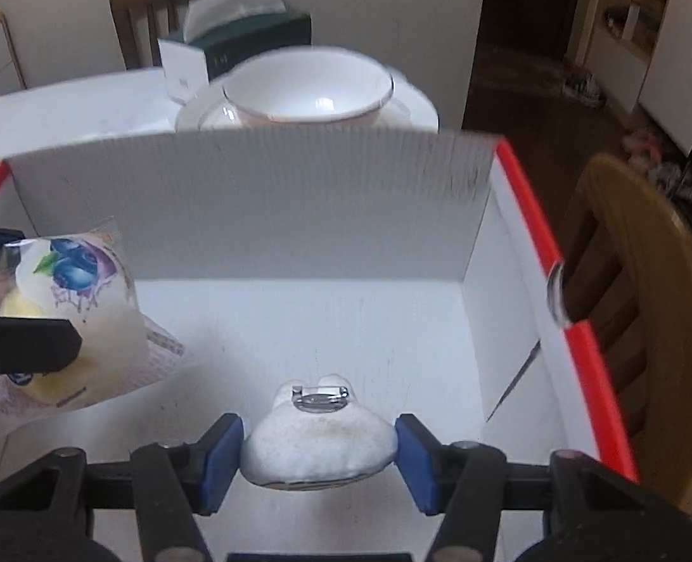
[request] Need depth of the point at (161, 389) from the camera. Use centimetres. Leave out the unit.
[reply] 24.1
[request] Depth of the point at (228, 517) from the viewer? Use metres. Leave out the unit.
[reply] 0.195
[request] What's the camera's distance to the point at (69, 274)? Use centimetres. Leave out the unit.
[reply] 14.3
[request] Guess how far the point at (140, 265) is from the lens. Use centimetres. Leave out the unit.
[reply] 28.1
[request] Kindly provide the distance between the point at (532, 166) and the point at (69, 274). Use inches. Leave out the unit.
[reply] 74.5
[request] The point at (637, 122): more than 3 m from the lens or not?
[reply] no
